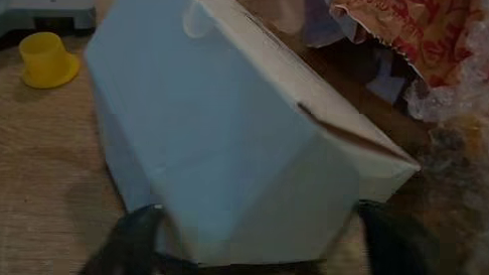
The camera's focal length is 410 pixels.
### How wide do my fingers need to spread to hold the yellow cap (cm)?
Just about 2.7 cm.

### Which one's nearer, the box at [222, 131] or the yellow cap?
The box is the nearer one.

